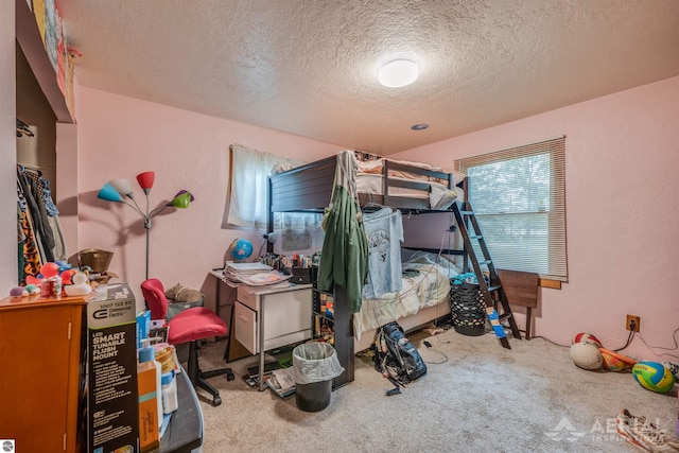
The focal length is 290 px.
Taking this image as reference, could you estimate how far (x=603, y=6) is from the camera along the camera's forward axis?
1564mm

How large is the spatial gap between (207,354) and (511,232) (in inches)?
135

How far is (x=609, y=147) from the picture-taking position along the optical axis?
102 inches

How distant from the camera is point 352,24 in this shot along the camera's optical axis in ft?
5.61

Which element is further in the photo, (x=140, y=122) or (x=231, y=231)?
(x=231, y=231)

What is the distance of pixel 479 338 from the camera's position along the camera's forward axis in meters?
3.06

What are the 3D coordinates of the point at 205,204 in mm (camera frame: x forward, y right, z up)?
(3066, -1436, 238)

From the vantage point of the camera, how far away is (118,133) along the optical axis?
8.54 ft

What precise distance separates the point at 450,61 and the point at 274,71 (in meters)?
1.31

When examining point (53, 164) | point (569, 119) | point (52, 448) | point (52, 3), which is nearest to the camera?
point (52, 448)

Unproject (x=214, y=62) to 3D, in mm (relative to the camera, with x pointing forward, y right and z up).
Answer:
(2086, -907, 1197)

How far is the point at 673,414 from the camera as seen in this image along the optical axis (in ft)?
5.98

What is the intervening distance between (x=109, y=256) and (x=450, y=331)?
11.3ft

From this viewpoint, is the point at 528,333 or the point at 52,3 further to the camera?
the point at 528,333

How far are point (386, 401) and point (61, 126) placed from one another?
3.27m

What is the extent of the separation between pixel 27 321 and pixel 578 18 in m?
2.67

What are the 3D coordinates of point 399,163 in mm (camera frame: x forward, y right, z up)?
(2510, 525, 548)

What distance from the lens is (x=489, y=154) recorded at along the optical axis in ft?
11.1

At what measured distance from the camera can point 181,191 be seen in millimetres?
2783

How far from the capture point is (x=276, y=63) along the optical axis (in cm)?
210

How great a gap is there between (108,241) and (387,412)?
8.92 feet

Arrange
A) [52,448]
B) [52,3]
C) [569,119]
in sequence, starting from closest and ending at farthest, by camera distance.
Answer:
[52,448]
[52,3]
[569,119]

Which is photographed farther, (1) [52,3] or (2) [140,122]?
(2) [140,122]
